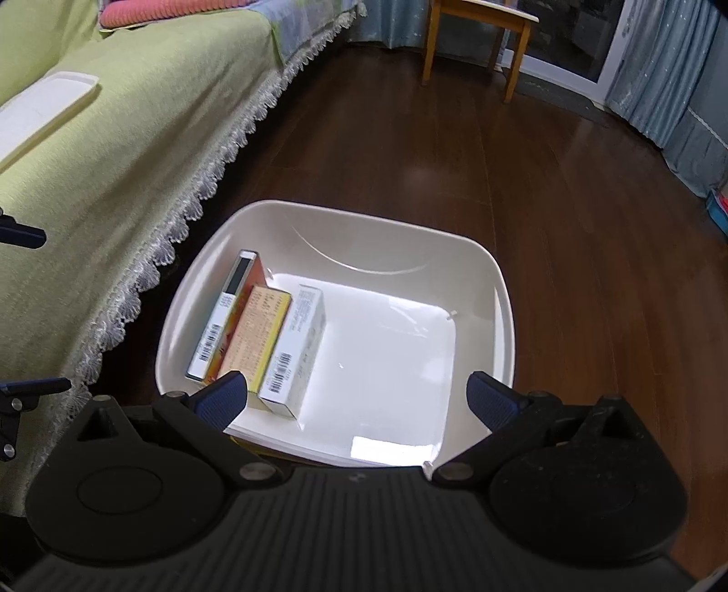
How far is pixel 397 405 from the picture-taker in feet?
1.120

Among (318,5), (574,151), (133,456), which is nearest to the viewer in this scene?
(133,456)

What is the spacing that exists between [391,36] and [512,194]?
109.9 cm

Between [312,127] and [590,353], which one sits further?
[312,127]

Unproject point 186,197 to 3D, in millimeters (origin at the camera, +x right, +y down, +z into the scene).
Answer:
(-289, -162, 503)

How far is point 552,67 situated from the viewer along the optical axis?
1.308 m

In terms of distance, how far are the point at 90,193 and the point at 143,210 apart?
0.388 ft

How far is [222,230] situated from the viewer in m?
0.312

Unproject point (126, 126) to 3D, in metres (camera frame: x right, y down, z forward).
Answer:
(-0.286, -0.207, 0.310)

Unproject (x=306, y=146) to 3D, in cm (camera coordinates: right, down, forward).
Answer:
(-13.7, -39.9, 85.1)

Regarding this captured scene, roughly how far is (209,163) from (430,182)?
0.507m

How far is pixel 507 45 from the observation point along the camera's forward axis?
1.224 meters

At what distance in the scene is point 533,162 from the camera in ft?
2.908

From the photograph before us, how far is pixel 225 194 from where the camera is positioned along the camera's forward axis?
738mm

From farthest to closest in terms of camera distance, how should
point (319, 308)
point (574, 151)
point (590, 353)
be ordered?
point (574, 151), point (590, 353), point (319, 308)

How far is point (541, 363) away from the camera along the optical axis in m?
0.539

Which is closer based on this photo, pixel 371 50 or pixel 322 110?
pixel 322 110

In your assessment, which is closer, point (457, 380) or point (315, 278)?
point (457, 380)

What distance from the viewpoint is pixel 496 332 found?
279mm

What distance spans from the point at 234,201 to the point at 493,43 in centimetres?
144.4

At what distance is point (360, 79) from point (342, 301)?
3.675 ft

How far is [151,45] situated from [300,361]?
0.541 meters

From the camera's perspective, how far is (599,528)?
0.108 ft
